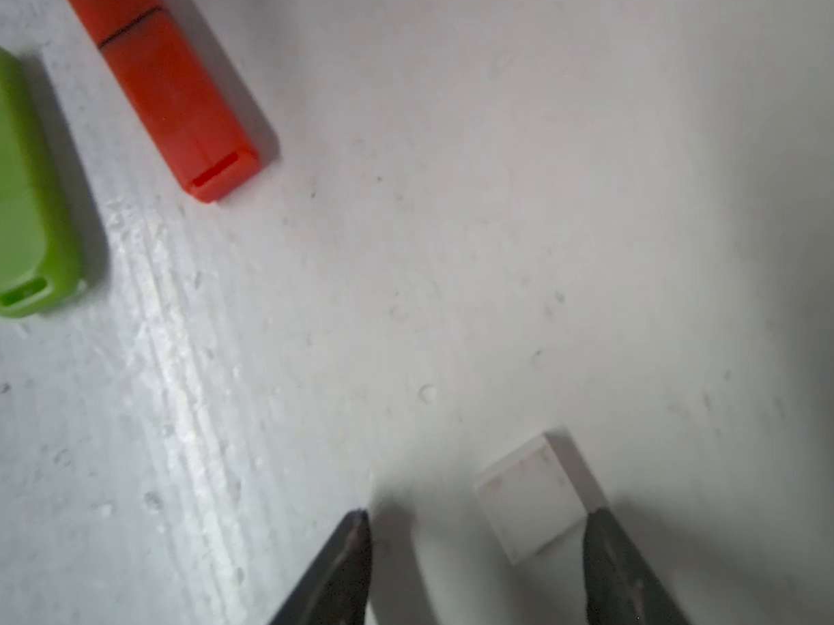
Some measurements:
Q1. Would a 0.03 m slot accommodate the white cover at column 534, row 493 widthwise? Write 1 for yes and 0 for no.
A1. 1

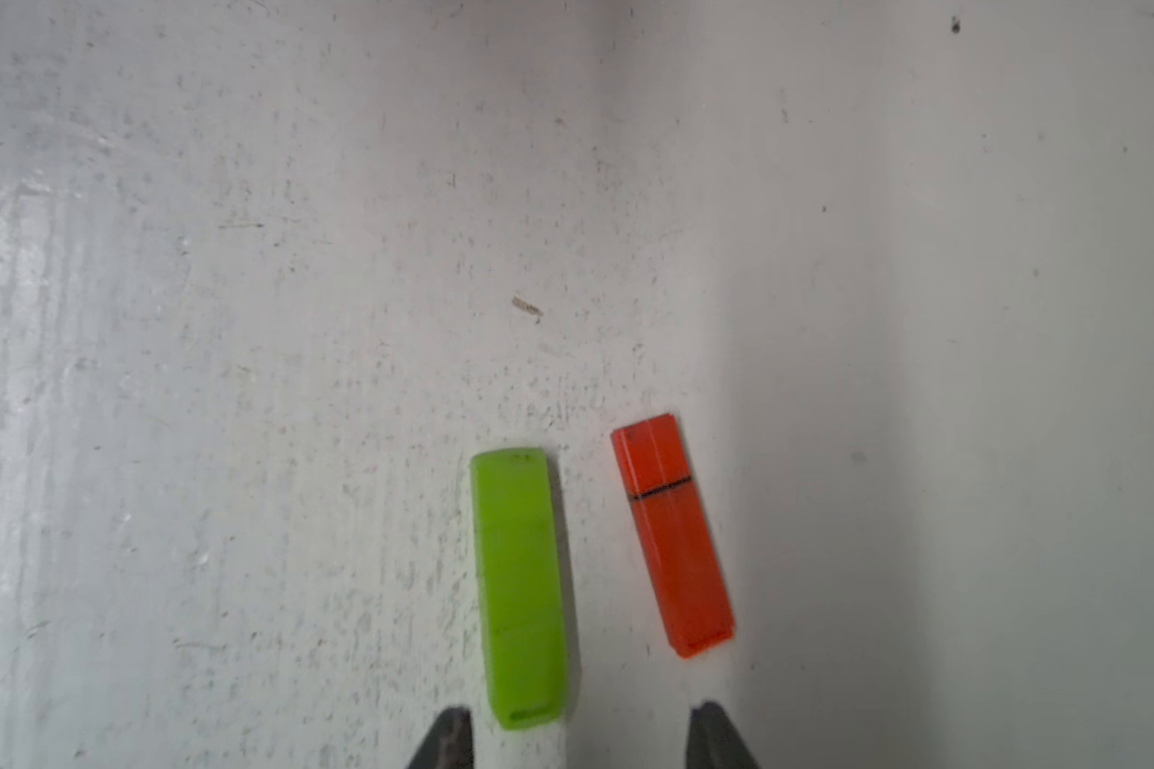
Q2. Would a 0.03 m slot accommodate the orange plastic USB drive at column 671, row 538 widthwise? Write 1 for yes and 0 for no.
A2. 1

